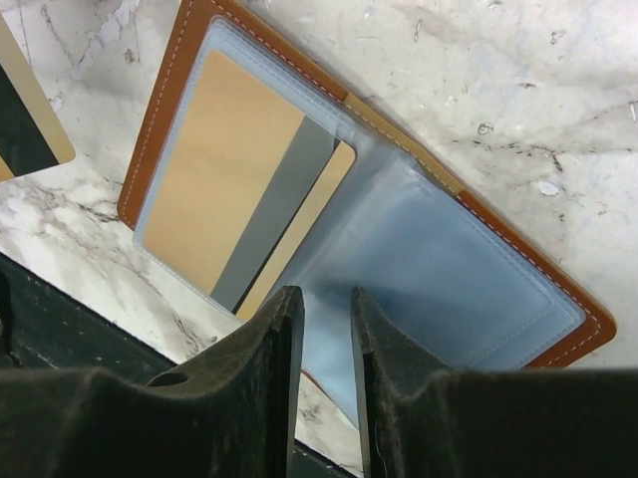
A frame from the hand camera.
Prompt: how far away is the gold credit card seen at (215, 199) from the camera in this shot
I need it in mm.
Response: Approx. 157 mm

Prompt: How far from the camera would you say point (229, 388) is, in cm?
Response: Approx. 6.5 cm

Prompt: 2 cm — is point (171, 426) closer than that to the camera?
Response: No

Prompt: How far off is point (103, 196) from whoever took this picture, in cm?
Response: Approx. 21.0 cm

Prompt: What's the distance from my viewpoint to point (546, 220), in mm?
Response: Approx. 116 mm

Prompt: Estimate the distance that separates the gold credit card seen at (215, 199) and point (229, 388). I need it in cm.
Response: Approx. 10.2 cm

